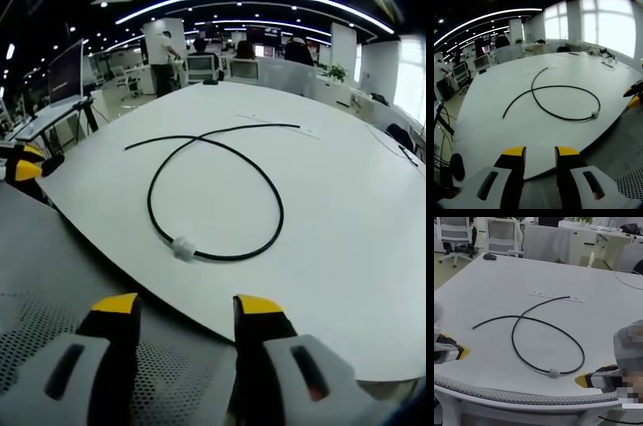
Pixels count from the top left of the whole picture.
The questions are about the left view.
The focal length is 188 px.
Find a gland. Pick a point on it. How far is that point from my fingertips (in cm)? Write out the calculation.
Where the fingertips would meet: pixel (196, 301), depth: about 12.5 cm
Gland: pixel (183, 249), depth: about 24.8 cm
Ahead = object depth - fingertip depth = 24.8 - 12.5 = 12.3 cm
Right of the fingertips: about -1.4 cm
Down from the fingertips: about -1.6 cm
Total distance = sqrt(ahead^2 + right^2 + down^2) = sqrt(12.3^2 + (-1.4)^2 + (-1.6)^2) = 12.5 cm
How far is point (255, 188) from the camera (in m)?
0.327
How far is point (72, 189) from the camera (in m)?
0.392
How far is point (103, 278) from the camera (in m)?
0.255
